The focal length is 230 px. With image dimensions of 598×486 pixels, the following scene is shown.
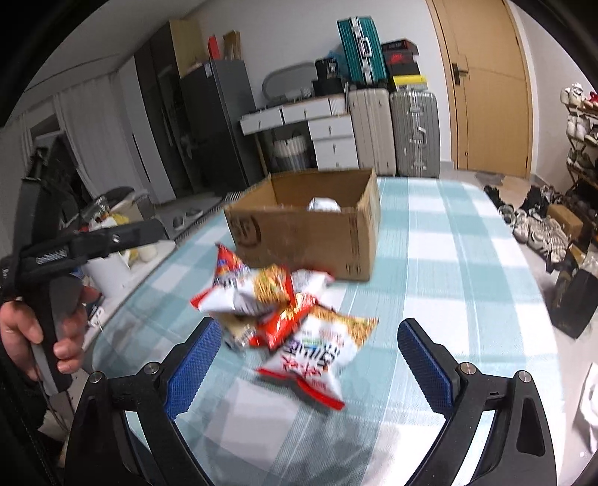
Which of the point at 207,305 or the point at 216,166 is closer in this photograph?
the point at 207,305

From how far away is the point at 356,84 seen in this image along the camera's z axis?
142.7 centimetres

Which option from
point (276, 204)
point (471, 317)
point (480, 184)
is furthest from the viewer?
point (480, 184)

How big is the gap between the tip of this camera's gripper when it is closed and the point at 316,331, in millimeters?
78

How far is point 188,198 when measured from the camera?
9.271 feet

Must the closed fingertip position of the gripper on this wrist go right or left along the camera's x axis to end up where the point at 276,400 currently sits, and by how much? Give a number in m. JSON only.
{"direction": "left", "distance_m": 0.035}

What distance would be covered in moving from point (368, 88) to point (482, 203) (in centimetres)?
158.8

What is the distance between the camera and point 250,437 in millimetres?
165

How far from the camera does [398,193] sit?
51.8 centimetres

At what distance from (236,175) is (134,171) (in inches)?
79.82

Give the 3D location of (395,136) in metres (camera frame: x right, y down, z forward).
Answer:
(0.692, -0.988, 1.570)

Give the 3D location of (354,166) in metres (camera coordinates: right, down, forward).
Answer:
(0.391, -0.804, 1.874)

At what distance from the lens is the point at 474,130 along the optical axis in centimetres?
158.2

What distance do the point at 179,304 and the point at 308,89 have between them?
2.19m

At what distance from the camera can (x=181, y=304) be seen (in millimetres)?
344

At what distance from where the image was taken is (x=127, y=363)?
0.812 feet

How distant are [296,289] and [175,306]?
8.93 inches

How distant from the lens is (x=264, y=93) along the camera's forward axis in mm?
2035

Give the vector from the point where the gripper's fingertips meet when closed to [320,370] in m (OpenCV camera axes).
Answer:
(0.008, 0.055, 0.043)

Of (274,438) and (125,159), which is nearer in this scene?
(274,438)

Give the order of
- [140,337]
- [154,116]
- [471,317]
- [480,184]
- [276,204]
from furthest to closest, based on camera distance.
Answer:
[154,116] > [480,184] > [276,204] > [140,337] > [471,317]

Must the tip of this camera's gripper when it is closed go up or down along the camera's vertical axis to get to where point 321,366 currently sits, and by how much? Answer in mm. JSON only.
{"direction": "down", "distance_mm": 53}

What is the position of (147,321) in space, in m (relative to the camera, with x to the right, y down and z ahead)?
(-0.290, 0.112, 0.323)

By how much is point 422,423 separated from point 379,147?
1.91 m

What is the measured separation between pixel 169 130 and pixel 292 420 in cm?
331.9

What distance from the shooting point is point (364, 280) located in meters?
0.30

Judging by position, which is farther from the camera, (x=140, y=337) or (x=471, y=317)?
(x=140, y=337)
